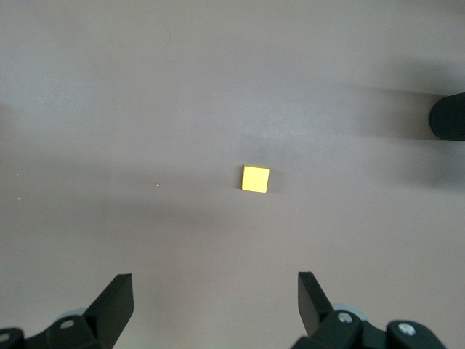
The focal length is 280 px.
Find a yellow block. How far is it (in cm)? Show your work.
Position in the image: (255, 179)
Edge pixels: (241, 177), (268, 180)
Span in pixels = √((268 − 241)² + (180 − 177)²) = 27 px
Actual span ≈ 5.4 cm
Depth = focal length × actual span / span in pixels = 280 × 5.4 / 27 = 56.0 cm
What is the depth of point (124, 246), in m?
0.637
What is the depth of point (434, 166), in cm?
61.1
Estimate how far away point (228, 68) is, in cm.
59.3
